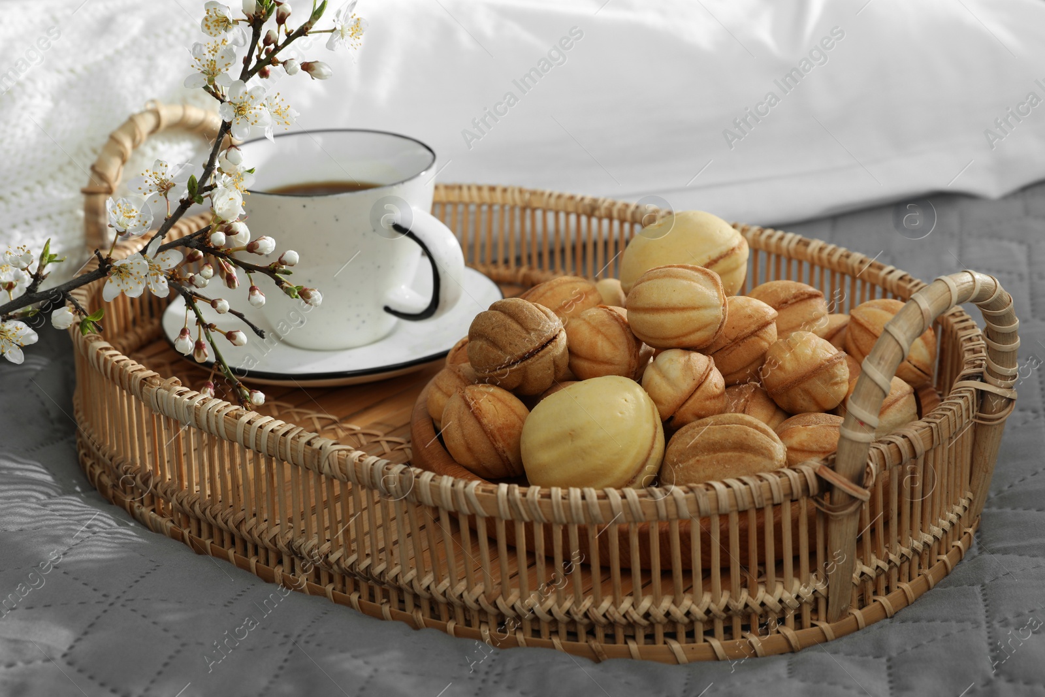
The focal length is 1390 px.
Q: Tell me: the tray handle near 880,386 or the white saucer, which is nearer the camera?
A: the tray handle
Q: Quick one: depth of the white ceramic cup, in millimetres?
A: 625 mm
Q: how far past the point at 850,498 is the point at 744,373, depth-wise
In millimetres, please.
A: 90 mm
